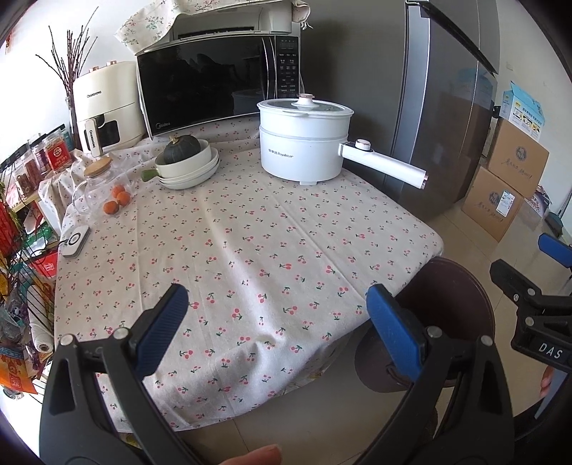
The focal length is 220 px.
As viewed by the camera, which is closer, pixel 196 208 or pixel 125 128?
pixel 196 208

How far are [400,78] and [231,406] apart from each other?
0.757m

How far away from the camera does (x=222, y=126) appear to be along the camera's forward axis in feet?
1.950

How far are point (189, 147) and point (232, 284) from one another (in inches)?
13.94

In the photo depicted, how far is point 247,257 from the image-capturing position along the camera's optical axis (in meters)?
0.336

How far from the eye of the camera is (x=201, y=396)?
19.6 cm

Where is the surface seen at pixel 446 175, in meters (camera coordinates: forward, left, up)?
(0.659, -0.667, 0.195)

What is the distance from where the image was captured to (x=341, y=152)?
1.541ft

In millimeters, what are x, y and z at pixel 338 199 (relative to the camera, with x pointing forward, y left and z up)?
(468, -136, 56)

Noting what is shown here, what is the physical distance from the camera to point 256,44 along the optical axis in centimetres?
43.8

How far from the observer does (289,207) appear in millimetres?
444

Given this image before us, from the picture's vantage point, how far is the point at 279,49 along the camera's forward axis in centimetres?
46.6

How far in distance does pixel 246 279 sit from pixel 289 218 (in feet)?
0.515

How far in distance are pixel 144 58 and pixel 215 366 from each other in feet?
2.087

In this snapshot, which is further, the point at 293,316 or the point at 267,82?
the point at 267,82

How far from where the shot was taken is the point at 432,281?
386mm

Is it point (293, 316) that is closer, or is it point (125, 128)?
point (293, 316)

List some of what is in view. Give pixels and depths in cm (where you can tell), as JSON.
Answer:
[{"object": "air fryer", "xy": [105, 107], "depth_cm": 42.4}, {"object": "white electric pot", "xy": [304, 143], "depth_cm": 44.0}, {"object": "long handle", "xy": [386, 166], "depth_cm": 41.3}, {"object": "bin", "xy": [461, 297]}, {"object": "microwave", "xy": [218, 82], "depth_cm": 48.1}, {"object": "squash", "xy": [182, 149], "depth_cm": 47.2}]
